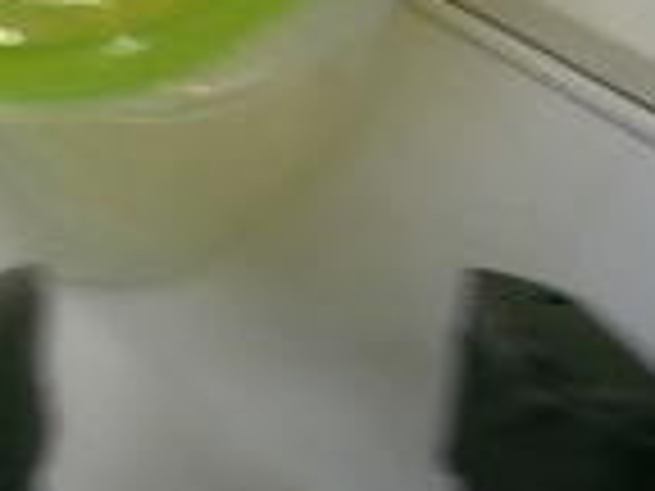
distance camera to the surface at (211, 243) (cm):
15.4
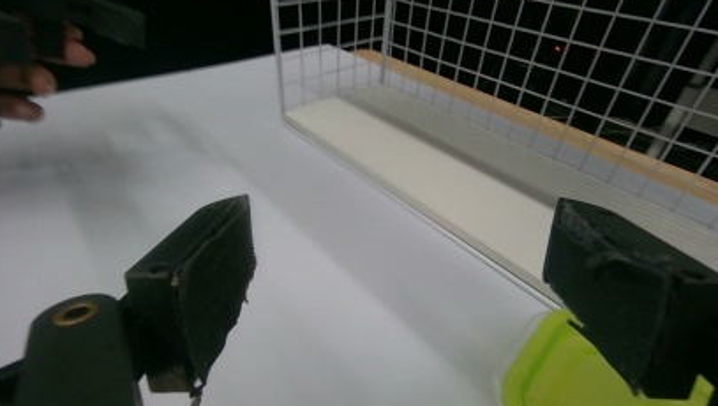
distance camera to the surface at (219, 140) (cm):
39.5
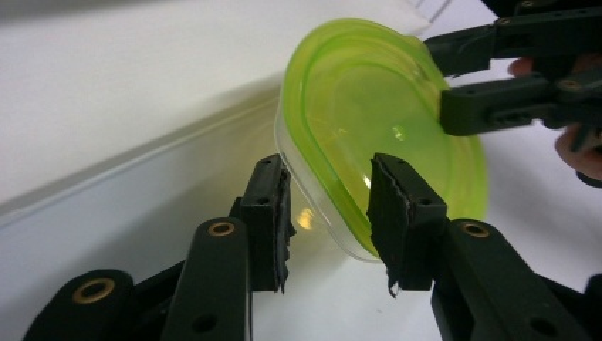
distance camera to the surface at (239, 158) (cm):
16.4
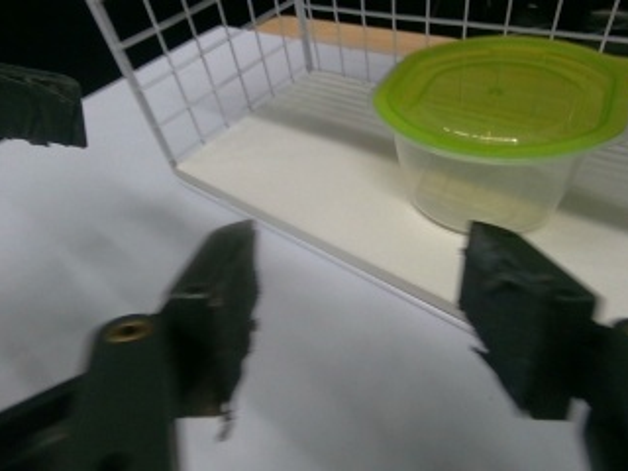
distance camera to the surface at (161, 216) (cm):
28.5
